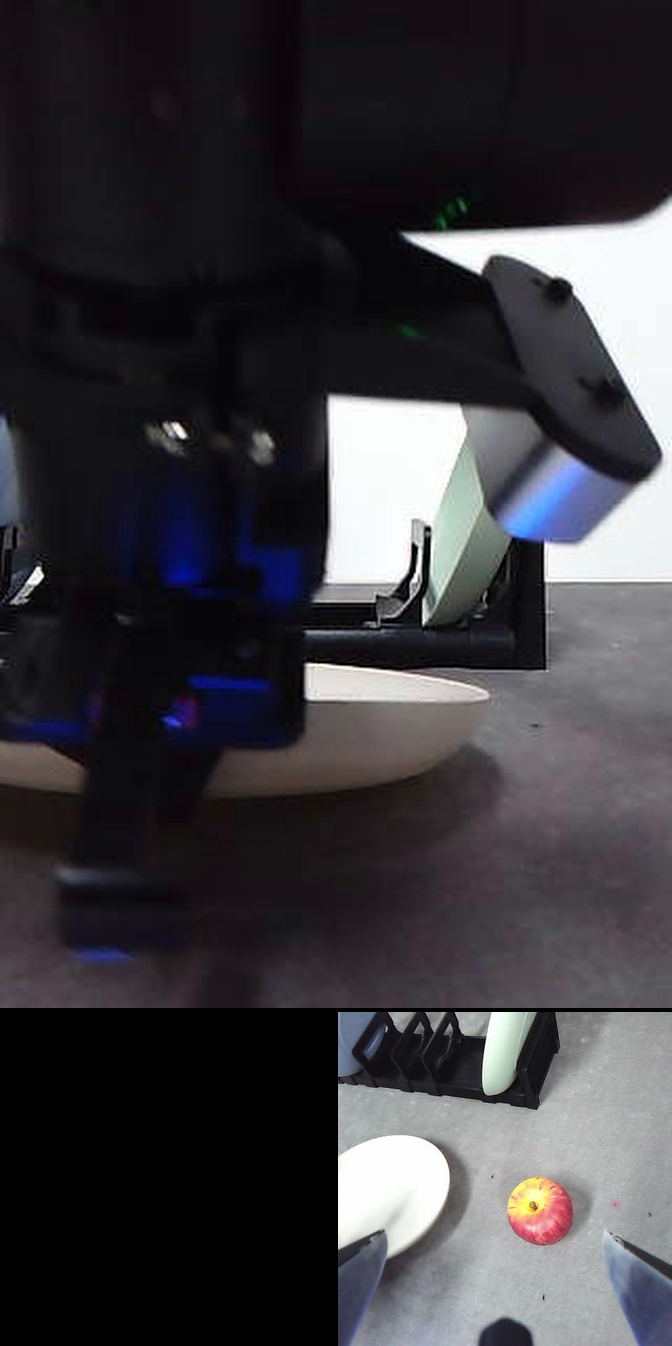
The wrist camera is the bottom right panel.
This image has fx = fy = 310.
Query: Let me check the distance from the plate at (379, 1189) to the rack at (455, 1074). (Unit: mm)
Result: Approximately 219 mm.
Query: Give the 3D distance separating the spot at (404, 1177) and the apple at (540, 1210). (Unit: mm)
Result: Approximately 226 mm.
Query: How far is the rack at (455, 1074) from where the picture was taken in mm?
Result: Approximately 511 mm.
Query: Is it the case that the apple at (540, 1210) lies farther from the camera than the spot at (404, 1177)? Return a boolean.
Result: False
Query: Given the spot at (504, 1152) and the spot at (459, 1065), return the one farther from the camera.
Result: The spot at (459, 1065).
